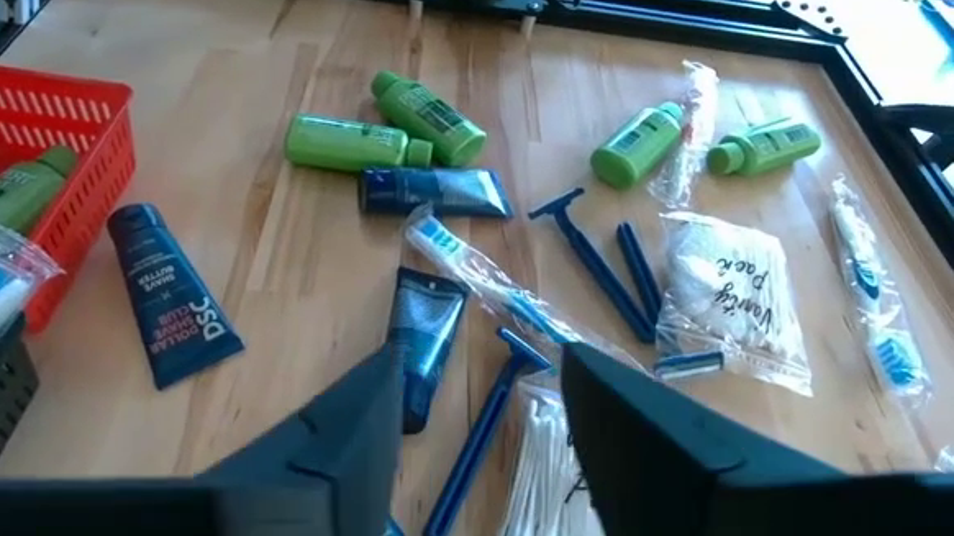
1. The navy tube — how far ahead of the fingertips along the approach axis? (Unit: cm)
15.4 cm
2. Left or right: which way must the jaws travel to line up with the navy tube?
left
